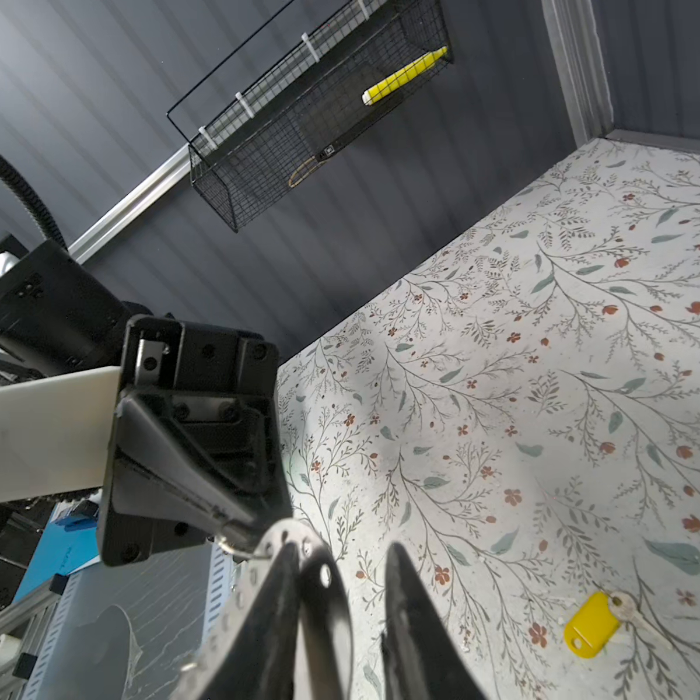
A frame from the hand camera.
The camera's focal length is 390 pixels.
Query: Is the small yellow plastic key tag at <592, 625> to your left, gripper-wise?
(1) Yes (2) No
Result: (2)
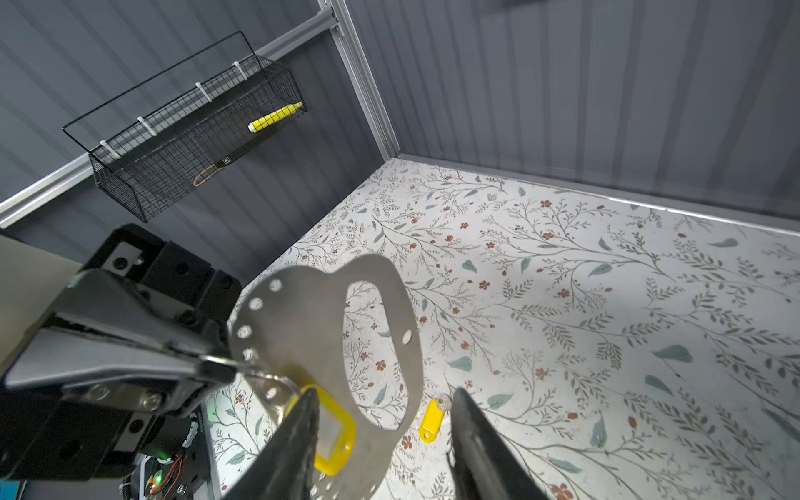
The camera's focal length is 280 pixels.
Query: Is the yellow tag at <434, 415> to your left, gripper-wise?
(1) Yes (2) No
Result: (2)
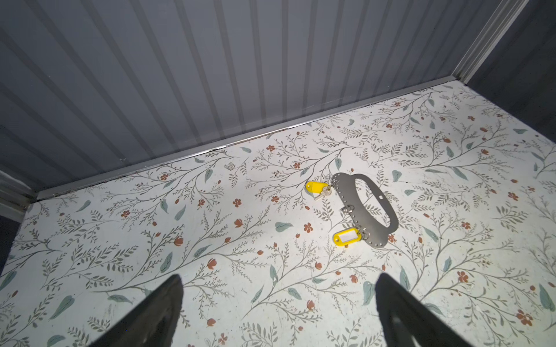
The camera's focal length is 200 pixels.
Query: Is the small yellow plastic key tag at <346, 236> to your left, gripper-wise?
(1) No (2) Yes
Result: (1)
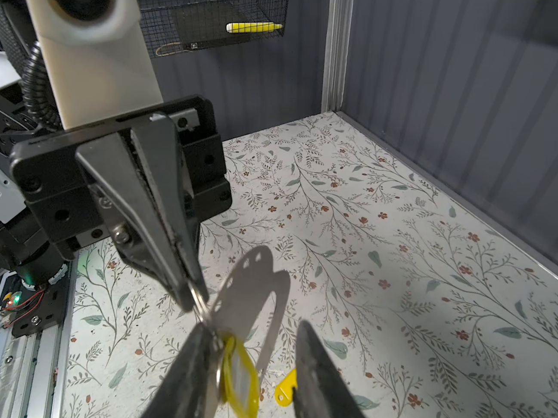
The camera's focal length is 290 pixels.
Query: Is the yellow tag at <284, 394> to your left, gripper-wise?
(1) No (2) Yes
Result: (1)
